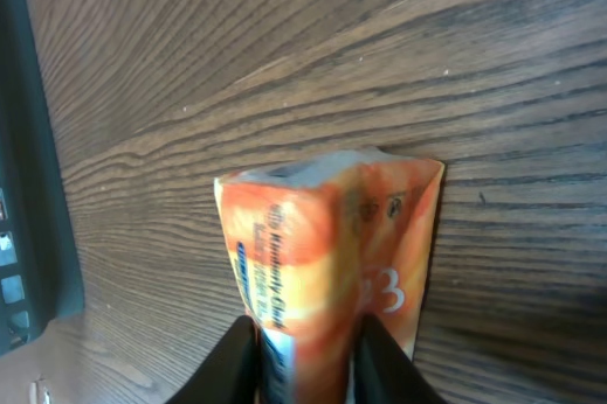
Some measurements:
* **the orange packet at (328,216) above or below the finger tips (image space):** above
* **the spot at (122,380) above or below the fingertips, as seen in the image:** below
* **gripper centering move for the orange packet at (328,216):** right 0.6cm, up 4.1cm
